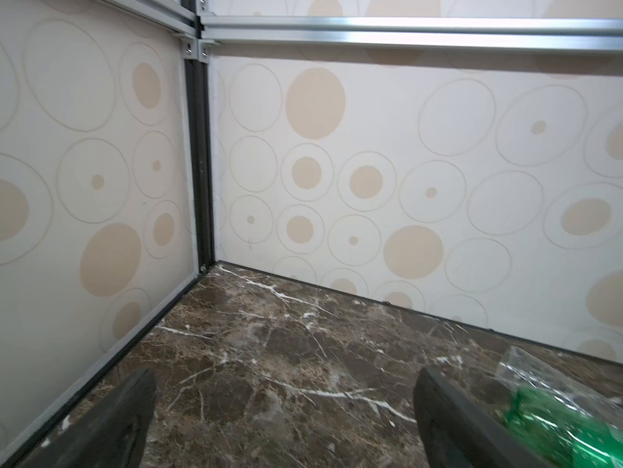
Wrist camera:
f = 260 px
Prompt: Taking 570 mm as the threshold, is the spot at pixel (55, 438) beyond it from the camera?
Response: no

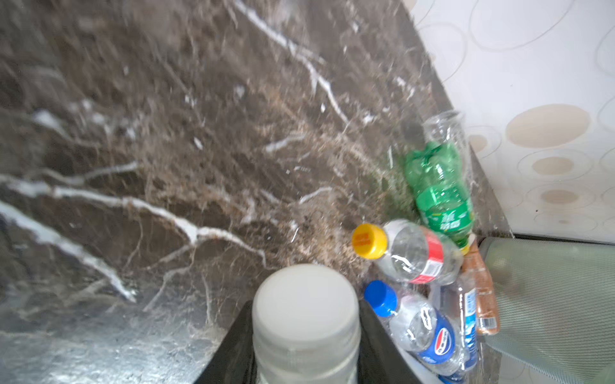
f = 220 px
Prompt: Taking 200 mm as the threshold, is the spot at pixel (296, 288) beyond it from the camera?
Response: no

